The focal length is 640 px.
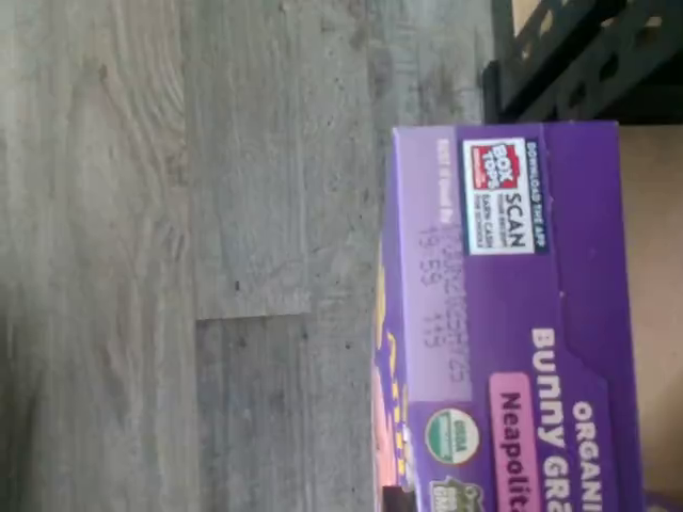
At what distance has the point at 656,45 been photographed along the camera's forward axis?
25.7 centimetres

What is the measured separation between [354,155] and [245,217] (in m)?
0.095

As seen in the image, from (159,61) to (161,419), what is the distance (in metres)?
0.266

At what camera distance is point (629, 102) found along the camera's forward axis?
0.381 m

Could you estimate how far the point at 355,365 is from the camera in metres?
0.475

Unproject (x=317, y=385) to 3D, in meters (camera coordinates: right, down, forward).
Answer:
(-0.024, 0.087, 0.472)

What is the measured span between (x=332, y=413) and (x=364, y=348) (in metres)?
0.053

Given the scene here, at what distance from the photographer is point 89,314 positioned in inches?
18.41

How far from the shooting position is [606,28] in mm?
300

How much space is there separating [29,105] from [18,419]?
0.749ft

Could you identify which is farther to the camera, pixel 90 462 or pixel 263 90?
pixel 263 90

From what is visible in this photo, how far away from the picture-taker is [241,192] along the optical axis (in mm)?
483

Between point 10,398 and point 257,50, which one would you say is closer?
point 10,398

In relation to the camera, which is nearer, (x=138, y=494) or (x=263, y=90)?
(x=138, y=494)

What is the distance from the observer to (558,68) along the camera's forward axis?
0.371 meters

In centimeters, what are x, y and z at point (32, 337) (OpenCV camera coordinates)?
(-22.7, 5.0, 46.3)

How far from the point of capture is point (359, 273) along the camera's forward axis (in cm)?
48.3

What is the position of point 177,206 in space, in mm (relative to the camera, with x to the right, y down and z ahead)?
(-129, -46, 480)

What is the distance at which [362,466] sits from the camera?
468 mm

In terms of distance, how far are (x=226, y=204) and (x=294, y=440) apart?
180mm

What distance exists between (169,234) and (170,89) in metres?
0.110
